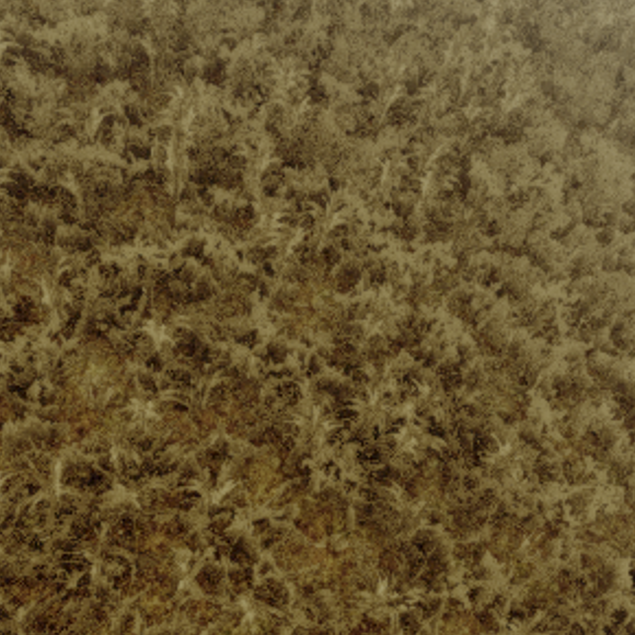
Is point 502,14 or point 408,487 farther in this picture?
point 502,14

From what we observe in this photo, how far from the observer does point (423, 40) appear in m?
8.47

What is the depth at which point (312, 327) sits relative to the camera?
6394 millimetres

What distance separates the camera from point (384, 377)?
224 inches

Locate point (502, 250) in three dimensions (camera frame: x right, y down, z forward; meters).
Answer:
(2.02, -0.72, 7.30)

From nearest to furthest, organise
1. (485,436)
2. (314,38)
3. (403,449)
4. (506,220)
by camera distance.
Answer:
(403,449) < (485,436) < (506,220) < (314,38)

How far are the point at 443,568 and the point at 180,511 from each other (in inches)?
78.1

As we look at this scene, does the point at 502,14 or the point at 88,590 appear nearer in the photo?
the point at 88,590

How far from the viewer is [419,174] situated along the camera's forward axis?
23.7 feet

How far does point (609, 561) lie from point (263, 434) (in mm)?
3055

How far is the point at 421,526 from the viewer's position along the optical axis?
5.08 meters

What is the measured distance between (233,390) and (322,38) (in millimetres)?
4028

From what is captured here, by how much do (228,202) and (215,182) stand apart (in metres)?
0.56

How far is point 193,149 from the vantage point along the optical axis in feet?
23.0

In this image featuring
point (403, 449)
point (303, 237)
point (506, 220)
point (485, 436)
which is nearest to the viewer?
point (403, 449)

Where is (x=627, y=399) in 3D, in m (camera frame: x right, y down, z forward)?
(3.10, 0.83, 6.56)

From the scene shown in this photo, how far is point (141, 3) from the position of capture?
7.36m

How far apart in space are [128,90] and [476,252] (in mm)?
3830

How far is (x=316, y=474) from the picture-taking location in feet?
17.7

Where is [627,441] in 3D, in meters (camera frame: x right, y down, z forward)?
(2.85, 1.14, 6.03)

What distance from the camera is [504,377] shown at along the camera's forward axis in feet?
21.3

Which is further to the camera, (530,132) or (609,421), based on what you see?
(530,132)

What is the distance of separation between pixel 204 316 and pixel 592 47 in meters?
7.40
